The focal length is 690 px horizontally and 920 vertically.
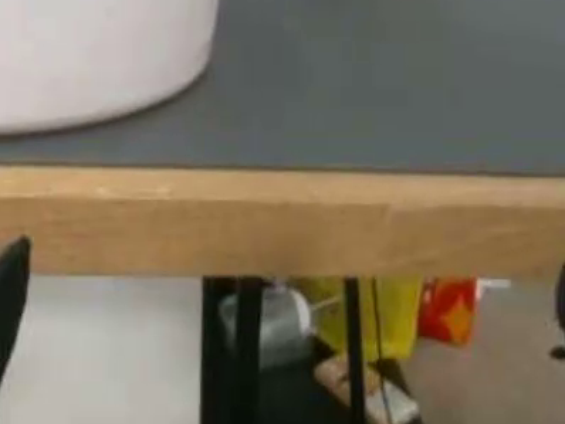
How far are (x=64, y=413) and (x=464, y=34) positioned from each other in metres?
0.840

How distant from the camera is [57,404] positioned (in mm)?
1055

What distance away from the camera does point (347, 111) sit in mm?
305

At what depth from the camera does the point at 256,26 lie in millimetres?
410

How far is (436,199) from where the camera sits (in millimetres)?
248

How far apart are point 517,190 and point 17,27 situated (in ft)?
0.598

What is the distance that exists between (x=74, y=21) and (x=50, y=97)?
0.076ft

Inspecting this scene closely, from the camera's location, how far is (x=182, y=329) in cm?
105.5

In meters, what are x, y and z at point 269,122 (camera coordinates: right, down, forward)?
(-0.006, -0.027, 0.289)

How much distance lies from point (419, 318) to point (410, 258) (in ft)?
5.043

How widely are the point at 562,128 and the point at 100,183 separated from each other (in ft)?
0.659

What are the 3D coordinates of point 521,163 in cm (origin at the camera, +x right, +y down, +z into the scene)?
(9.2, -1.3, 27.5)

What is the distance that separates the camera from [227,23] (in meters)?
0.410

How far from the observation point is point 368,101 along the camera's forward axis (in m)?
0.318

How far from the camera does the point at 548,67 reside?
39.0 cm

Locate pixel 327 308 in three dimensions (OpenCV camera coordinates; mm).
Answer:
(95, 162, 1522)

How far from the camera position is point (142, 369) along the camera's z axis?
1.064 m

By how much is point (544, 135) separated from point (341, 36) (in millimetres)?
139
